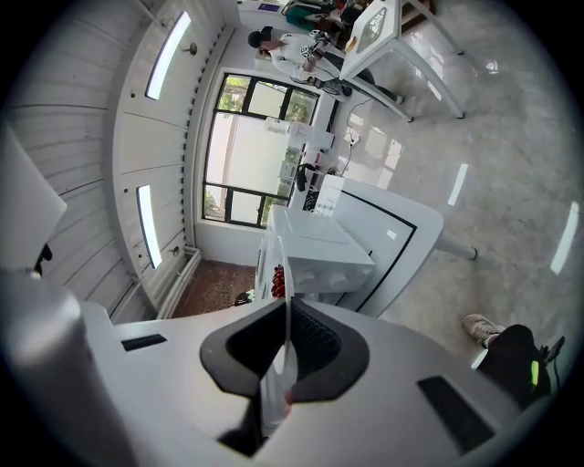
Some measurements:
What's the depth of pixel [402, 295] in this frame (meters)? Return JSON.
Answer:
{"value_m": 0.829}
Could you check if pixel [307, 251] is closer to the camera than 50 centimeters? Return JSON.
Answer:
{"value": true}
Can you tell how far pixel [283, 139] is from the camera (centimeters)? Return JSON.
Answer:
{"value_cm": 278.1}
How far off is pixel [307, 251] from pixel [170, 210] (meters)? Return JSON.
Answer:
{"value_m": 3.200}
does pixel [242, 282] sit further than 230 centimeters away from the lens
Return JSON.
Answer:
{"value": true}
